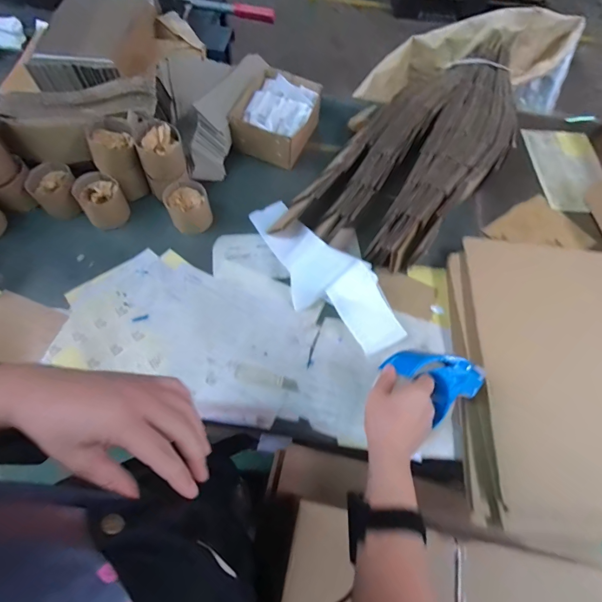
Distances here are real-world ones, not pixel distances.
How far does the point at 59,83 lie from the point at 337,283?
764 millimetres

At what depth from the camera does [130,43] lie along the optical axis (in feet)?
2.77

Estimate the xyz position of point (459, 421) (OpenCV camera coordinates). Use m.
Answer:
(0.255, 0.194, 0.581)

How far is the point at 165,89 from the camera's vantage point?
783 mm

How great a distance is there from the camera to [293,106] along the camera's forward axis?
80.4cm

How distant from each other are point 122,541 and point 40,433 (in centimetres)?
9.8

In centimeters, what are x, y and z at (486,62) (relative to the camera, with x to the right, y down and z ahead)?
(46.1, -59.2, 90.0)

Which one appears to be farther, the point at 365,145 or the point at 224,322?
the point at 365,145

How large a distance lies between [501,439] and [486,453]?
94 mm

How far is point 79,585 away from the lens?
0.649 feet

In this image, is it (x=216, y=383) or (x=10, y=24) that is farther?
(x=10, y=24)

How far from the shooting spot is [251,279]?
69.0 cm

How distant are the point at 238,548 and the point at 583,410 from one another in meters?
0.56

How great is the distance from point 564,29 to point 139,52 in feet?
4.38

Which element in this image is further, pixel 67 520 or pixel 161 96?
pixel 161 96

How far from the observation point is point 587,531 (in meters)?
0.55

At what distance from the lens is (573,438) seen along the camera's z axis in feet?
1.89

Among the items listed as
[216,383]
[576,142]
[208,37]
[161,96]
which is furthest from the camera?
[208,37]

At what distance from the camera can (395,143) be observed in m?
0.77

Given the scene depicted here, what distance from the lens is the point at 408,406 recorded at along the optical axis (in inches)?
16.02

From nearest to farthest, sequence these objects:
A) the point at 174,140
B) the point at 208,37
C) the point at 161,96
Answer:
the point at 174,140
the point at 161,96
the point at 208,37

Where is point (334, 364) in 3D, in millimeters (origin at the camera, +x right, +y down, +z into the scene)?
(57, 110, 625)

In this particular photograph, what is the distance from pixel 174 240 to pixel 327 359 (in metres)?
0.38
